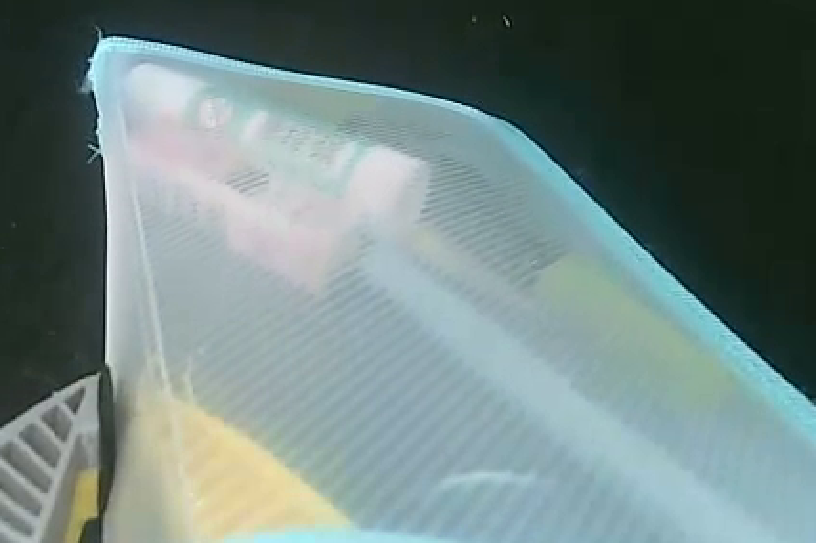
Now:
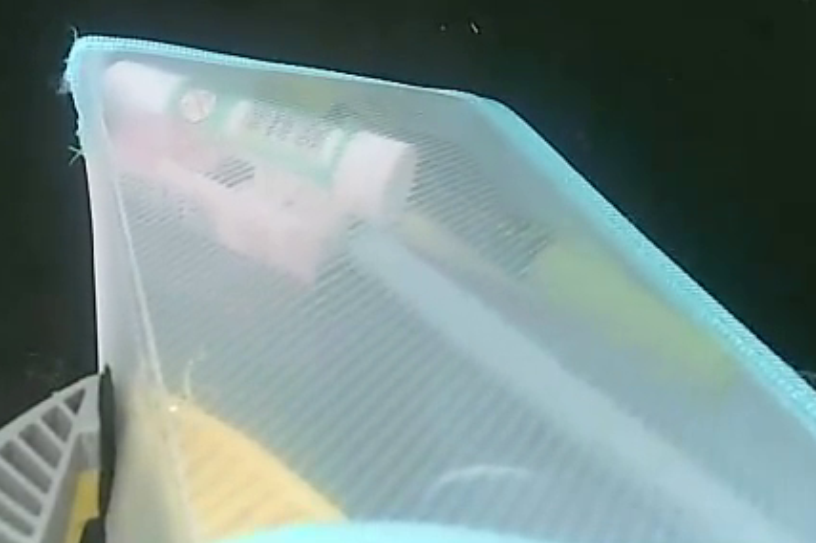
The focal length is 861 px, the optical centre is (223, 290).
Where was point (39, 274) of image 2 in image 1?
[62, 257]
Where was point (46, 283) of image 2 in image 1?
[69, 267]
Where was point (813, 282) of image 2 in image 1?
out of view
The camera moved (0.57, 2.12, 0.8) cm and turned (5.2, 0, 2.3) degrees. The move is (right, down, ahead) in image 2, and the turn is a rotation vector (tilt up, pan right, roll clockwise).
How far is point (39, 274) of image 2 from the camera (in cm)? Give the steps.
Same point in image 1: (62, 257)
Lens distortion: small
With the camera's turn undone = (62, 257) rotated by (-5.2, 0, -2.3) degrees = (62, 342)
Shift in y = 342 - 274 = 68 px
Pixels from centre = 342 - 290 = 52 px
Depth = (focal length × move down - pixels from centre × move ahead) / shift = (861 × 2.12 - 52 × 0.8) / 68 = (1825.32 - 41.6) / 68 = 1783.72 / 68 = 26.2 cm
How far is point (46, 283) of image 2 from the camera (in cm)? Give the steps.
Same point in image 1: (69, 267)
Lens distortion: small
With the camera's turn undone = (69, 267) rotated by (-5.2, 0, -2.3) degrees = (69, 351)
Shift in y = 351 - 283 = 68 px
Pixels from centre = 351 - 290 = 61 px
Depth = (focal length × move down - pixels from centre × move ahead) / shift = (861 × 2.12 - 61 × 0.8) / 68 = (1825.32 - 48.8) / 68 = 1776.52 / 68 = 26.1 cm
